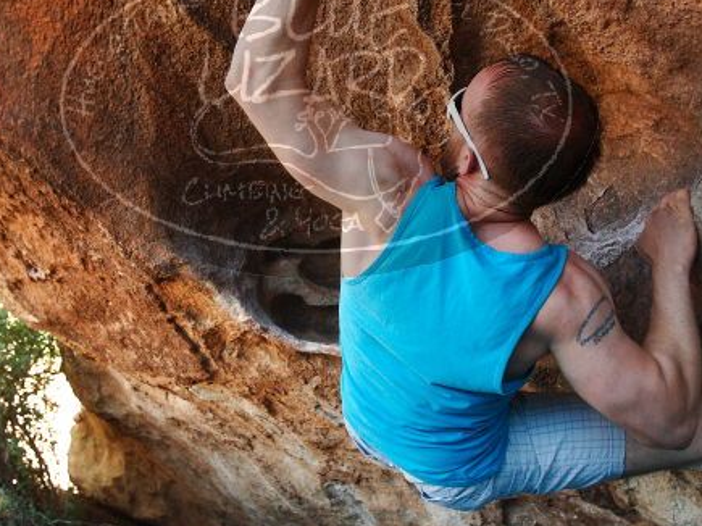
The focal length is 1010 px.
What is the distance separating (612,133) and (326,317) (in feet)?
3.11

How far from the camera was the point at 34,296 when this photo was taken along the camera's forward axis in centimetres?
289

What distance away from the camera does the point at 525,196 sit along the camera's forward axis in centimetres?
179

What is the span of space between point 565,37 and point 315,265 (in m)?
1.02

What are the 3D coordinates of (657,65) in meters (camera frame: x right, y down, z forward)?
(0.61, -0.39, 2.04)

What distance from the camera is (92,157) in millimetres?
2386

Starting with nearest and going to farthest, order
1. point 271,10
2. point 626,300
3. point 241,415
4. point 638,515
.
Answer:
point 271,10 → point 626,300 → point 638,515 → point 241,415

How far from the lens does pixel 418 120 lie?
2.37 m

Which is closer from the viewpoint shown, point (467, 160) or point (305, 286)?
point (467, 160)

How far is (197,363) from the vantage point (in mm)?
2812

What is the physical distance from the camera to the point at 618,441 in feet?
6.85

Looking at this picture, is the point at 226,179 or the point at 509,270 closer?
the point at 509,270

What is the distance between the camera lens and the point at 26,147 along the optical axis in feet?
7.60

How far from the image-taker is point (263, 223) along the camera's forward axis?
2.71 metres

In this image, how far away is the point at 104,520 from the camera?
14.4ft

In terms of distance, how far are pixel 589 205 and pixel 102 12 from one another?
1192 mm

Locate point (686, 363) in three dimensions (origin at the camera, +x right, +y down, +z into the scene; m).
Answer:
(0.60, 0.18, 1.82)

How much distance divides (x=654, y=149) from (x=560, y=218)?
0.97 feet

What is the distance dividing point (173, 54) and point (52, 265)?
0.74 m

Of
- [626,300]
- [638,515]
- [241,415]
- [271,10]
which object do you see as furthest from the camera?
[241,415]

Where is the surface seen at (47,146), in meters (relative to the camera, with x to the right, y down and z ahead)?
(-0.71, -0.27, 2.33)

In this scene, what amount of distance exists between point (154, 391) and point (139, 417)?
509mm
